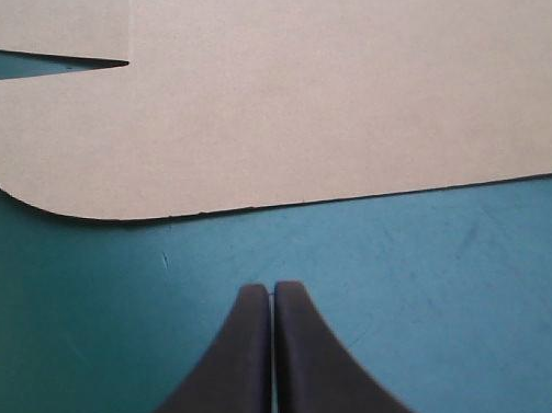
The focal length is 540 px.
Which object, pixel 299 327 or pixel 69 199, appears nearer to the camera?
pixel 299 327

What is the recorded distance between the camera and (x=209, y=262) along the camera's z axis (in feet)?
0.789

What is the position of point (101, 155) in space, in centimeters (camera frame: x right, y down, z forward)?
(-8.4, -2.5, 26.1)

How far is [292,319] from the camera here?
99 millimetres

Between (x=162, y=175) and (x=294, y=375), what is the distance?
0.188 meters

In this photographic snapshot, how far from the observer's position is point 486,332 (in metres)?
0.231

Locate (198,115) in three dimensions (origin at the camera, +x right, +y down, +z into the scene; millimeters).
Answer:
(-39, -46, 271)

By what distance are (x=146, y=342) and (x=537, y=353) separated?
15.9cm

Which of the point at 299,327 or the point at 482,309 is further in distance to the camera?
the point at 482,309

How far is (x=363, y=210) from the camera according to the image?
0.253 meters

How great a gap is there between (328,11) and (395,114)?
0.246 ft

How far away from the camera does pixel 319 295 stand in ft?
0.773

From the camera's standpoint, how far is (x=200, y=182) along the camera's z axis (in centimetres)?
25.7

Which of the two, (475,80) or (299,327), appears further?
(475,80)

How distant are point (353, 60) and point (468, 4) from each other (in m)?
0.078

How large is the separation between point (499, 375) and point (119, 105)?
0.212 metres

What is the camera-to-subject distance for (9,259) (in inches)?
9.44

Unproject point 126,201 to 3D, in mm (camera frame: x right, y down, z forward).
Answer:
(-69, -3, 252)

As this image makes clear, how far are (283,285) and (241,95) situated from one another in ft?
0.584

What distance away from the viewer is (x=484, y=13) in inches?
11.92

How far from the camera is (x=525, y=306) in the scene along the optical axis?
23.6 centimetres
